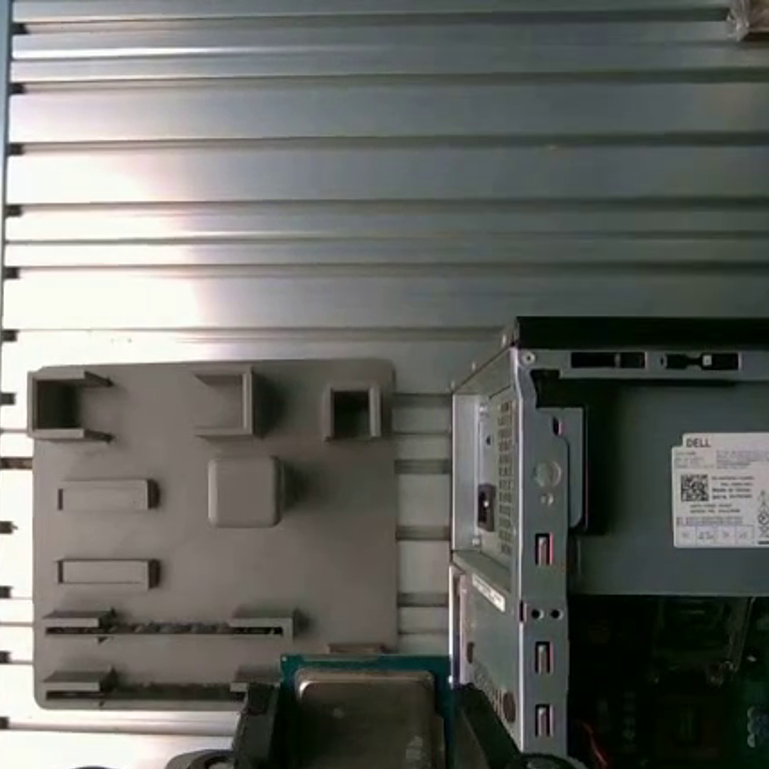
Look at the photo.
Q1. Quick check: the grey parts holder at (250, 480) wider than 0.41m?
A1. No.

Q2. Give the depth of the grey parts holder at (250, 480) relative to the camera.
A2. 0.284m.

